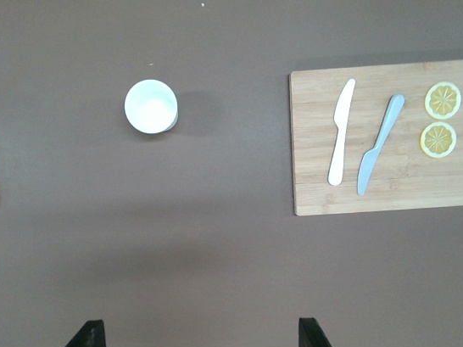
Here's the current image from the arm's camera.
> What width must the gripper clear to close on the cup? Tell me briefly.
Close to 3.1 inches.
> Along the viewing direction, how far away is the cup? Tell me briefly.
20.3 inches from the camera.
